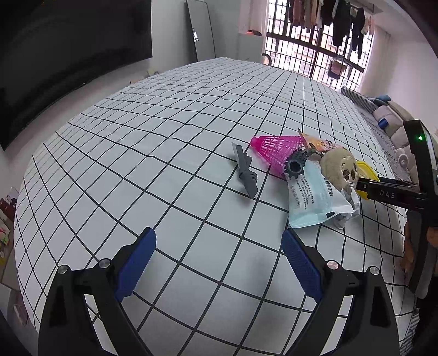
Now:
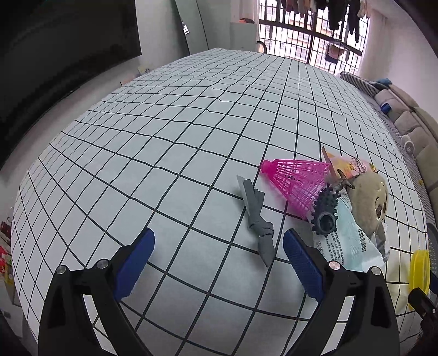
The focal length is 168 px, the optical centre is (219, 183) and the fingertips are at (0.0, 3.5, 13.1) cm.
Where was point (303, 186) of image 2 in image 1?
[280, 149]
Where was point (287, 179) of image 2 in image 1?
[269, 147]
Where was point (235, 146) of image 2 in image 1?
[232, 129]
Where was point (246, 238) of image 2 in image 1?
[237, 185]
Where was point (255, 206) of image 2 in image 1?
[244, 162]
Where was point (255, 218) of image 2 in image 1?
[243, 168]
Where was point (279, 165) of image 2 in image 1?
[264, 139]
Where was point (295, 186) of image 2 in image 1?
[274, 150]
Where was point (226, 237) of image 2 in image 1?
[221, 183]
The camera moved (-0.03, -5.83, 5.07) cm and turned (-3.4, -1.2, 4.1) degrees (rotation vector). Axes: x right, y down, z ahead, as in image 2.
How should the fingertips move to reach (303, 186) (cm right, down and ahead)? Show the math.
Match in image 1: (280, 149)
Lens distortion: small
Without the rotation = (280, 149) rotated by (3.4, 1.2, -4.1) degrees = (282, 134)
Shift in y = 134 − 186 = -52 px
Pixels from centre = 134 − 183 = -49 px
Depth = (focal length × move down − pixels from centre × move ahead) / shift = (168 × (-5.83) − (-49) × 5.07) / (-52) = (-979.44 − (-248.43)) / (-52) = -731.01 / (-52) = 14.1 cm
Right of the camera ≈ 7.8 cm
Down from the camera ≈ 0.3 cm
From the fingertips = (right, down, depth) − fingertips = (7.8, 0.3, 14.1) − (0.0, 3.5, 13.1) = (7.8, -3.2, 1.0) cm
Between the fingers? no
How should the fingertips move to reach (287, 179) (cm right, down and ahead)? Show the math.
Match in image 1: (269, 147)
Lens distortion: small
Without the rotation = (269, 147) rotated by (3.4, 1.2, -4.1) degrees = (271, 132)
Shift in y = 132 − 179 = -47 px
Pixels from centre = 132 − 183 = -51 px
Depth = (focal length × move down − pixels from centre × move ahead) / shift = (168 × (-5.83) − (-51) × 5.07) / (-47) = (-979.44 − (-258.57)) / (-47) = -720.87 / (-47) = 15.3 cm
Right of the camera ≈ 6.6 cm
Down from the camera ≈ -0.3 cm
From the fingertips = (right, down, depth) − fingertips = (6.6, -0.3, 15.3) − (0.0, 3.5, 13.1) = (6.6, -3.8, 2.2) cm
Between the fingers? no
